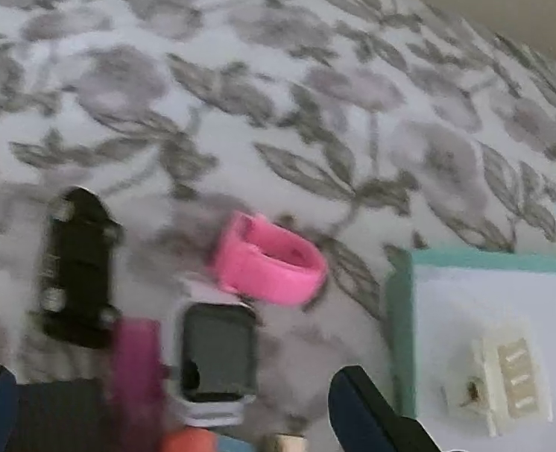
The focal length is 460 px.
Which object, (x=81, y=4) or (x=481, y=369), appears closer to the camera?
(x=481, y=369)

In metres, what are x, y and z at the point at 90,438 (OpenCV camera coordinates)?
(-0.068, 0.081, 0.149)

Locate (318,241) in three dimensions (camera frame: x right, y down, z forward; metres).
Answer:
(0.021, 0.008, 0.240)

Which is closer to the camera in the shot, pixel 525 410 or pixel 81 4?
pixel 525 410

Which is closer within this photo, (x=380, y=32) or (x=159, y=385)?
(x=159, y=385)

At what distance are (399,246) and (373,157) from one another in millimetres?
58

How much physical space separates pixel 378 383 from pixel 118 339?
4.93 inches

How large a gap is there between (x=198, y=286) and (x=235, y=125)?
0.123 m

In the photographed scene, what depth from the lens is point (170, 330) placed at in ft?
0.656

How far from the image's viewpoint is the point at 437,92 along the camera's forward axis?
0.323 meters

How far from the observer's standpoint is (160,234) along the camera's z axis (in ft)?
0.735

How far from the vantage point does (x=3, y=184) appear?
21.9 cm

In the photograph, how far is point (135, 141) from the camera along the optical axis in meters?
0.247

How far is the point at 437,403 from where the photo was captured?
209mm

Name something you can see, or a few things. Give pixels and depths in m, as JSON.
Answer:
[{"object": "box", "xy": [399, 333], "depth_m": 0.211}, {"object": "black toy car", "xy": [79, 277], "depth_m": 0.179}, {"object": "black block", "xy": [61, 444], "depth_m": 0.142}, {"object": "pink-strapped smartwatch", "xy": [216, 359], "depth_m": 0.160}]

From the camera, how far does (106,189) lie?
0.754 feet

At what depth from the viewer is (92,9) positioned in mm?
302

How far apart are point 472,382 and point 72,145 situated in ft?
0.811
